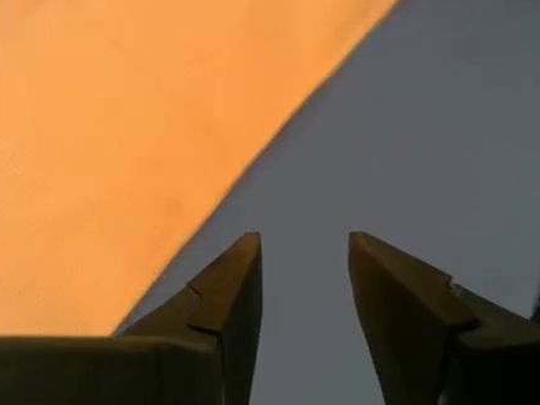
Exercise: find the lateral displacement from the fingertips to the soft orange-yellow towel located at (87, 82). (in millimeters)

Maybe 118 mm left.

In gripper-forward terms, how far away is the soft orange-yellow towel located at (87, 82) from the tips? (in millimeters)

Approx. 149 mm.

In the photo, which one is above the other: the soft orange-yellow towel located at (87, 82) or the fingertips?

The soft orange-yellow towel located at (87, 82) appears above the fingertips in the photo.

